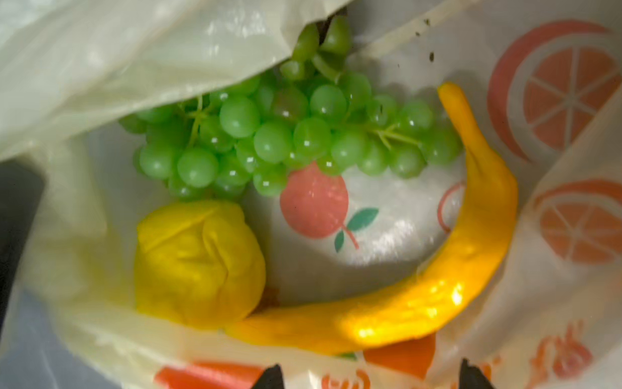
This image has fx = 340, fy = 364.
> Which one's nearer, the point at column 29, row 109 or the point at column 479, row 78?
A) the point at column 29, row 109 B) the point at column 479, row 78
A
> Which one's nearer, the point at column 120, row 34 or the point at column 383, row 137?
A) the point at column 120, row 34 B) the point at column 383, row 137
A
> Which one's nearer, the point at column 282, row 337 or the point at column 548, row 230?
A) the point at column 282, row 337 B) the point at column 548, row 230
B
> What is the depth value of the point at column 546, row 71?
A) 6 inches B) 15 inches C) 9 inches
A
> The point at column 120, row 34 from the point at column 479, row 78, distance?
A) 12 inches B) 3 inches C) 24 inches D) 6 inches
D
